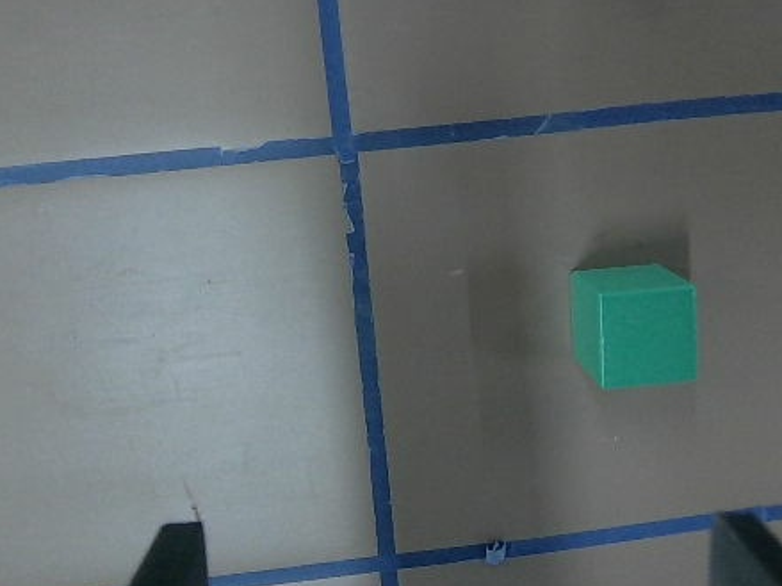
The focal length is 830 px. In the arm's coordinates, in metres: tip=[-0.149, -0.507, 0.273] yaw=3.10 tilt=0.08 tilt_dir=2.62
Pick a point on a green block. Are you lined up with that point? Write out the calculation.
Green block: pixel (633, 326)
Going straight down, the gripper lands at: (376, 270)
Gap right in the image ≈ 0.121 m
Gap up in the image ≈ -0.023 m
Image right, in the arm's axes = (cos(yaw), sin(yaw)) = (cos(3.10), sin(3.10)) = (-0.999, 0.042)
Image up, in the arm's axes = (-sin(yaw), cos(yaw)) = (-0.042, -0.999)
Move = gap right × image right + gap up × image up = 0.121 × (-0.999, 0.042) + (-0.023) × (-0.042, -0.999) = (-0.120, 0.028) m
New position = tip + move = (-0.149, -0.507) + (-0.120, 0.028) = (-0.269, -0.479) m
Distance to move = √((-0.120)² + 0.028²) = 0.123 m
Lined up (within 0.02 m)? 0.123 ≥ 0.02, so no
